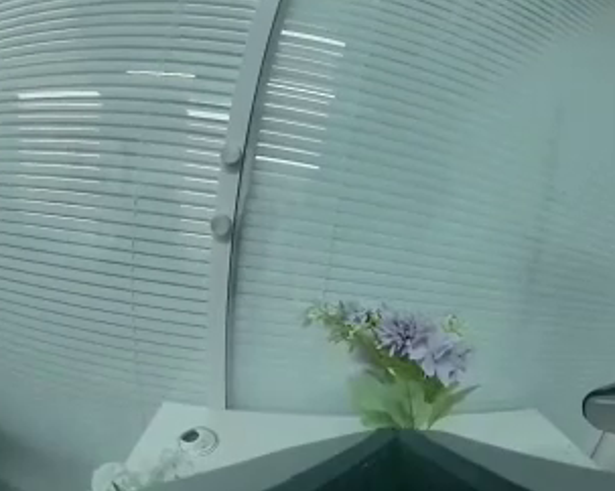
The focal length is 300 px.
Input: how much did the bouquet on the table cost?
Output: Can't tell the bouquet's price from a photo.
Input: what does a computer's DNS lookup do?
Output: It translates a domain name into an IP address.
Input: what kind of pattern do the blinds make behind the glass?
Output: thin horizontal stripes
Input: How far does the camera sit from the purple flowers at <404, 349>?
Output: 10.1 in
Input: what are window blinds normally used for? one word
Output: Privacy
